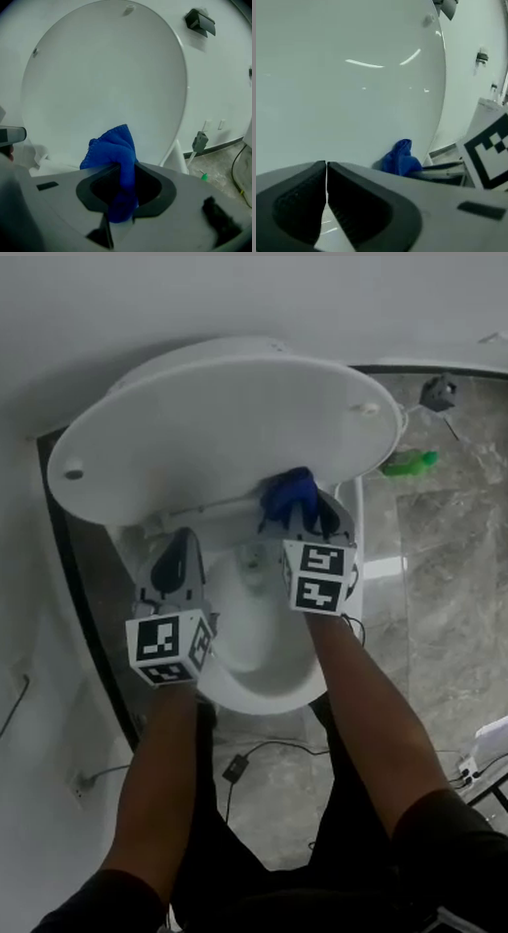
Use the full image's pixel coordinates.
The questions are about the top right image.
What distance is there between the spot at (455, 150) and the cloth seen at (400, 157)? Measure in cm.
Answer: 193 centimetres
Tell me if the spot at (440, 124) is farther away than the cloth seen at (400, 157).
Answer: Yes
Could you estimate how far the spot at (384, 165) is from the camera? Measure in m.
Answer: 0.26 metres
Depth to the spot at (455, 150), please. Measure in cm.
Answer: 194 centimetres
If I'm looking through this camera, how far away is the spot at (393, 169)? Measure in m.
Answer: 0.25 metres
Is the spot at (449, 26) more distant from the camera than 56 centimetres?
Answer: Yes
